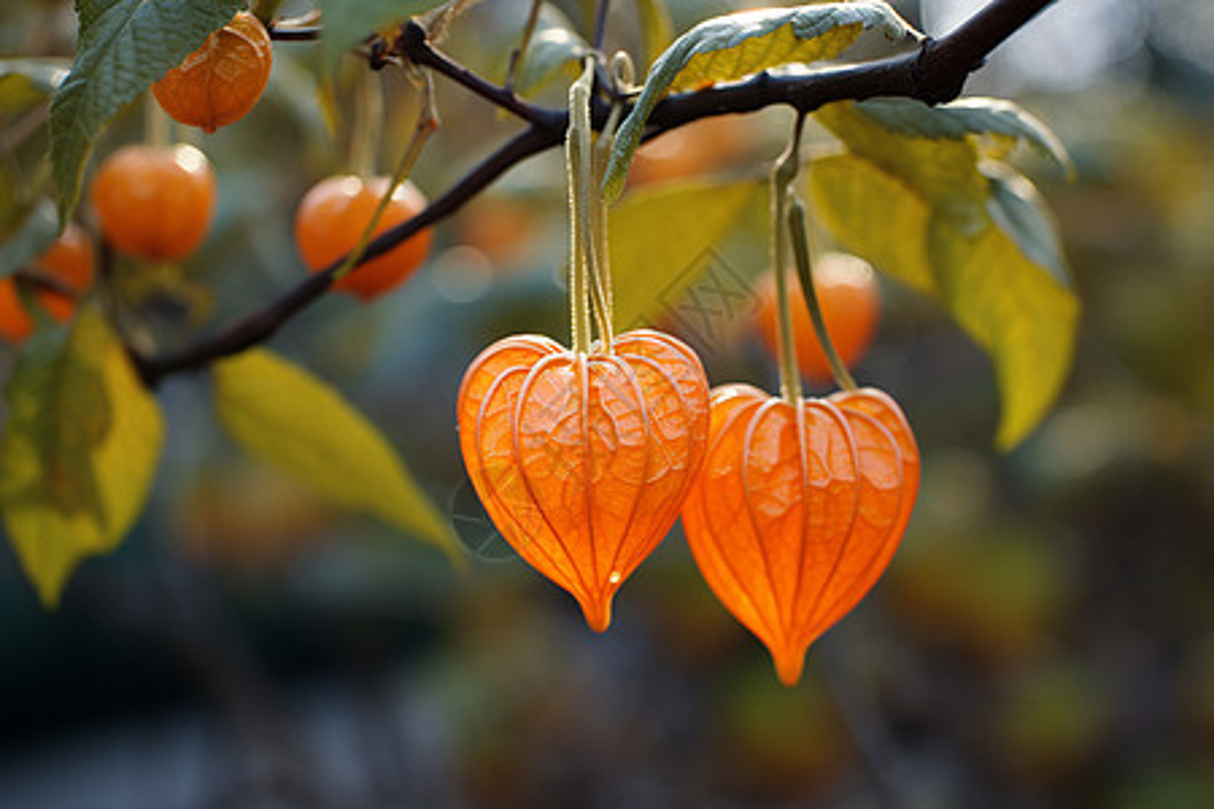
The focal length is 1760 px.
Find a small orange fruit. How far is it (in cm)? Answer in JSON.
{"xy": [346, 225], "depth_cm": 36.2}
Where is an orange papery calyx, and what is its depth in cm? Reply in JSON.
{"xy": [799, 511], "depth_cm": 31.7}
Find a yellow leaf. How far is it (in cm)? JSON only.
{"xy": [959, 233], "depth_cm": 35.7}
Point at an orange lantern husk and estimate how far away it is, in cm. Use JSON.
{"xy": [584, 451], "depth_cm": 28.8}
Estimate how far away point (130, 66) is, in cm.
27.3
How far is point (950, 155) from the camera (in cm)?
34.4
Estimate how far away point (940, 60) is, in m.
0.281
